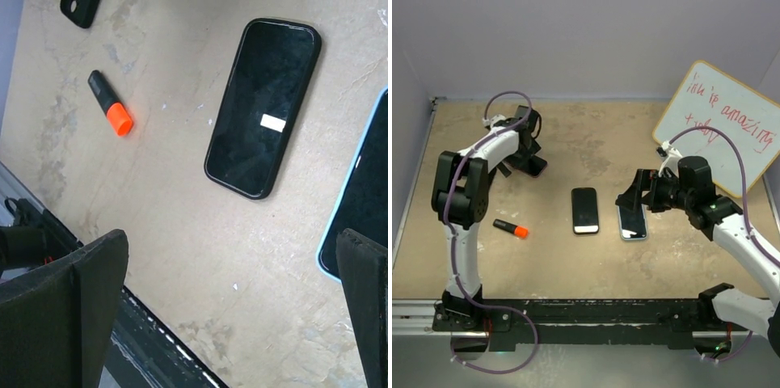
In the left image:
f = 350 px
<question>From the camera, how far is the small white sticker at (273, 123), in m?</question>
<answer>0.295</answer>
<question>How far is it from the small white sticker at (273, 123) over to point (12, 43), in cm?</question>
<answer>58.6</answer>
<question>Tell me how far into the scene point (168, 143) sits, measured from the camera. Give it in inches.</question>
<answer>15.6</answer>
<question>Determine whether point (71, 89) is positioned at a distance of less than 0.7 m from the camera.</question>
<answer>yes</answer>
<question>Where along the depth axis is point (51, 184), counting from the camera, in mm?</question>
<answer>573</answer>
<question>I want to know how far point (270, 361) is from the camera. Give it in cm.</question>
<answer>31.0</answer>
